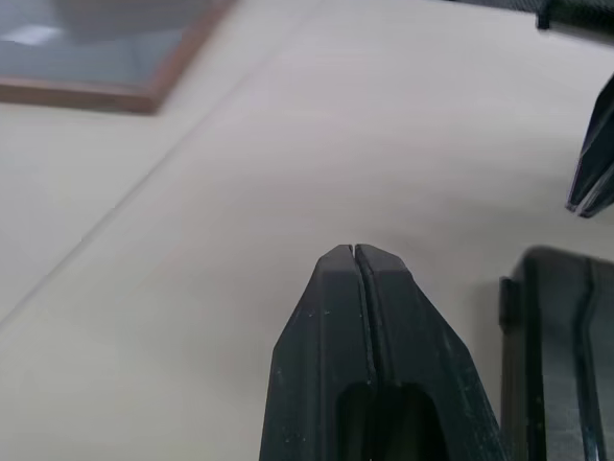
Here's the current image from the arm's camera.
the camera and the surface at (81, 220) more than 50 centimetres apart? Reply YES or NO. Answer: NO
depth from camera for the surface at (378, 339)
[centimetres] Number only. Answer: 6.3
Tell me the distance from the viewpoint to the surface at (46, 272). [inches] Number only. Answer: 8.3
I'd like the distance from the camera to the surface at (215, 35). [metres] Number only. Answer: 0.420
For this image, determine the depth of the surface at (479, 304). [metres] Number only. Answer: 0.199
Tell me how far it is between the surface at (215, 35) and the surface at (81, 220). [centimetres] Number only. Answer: 27.0
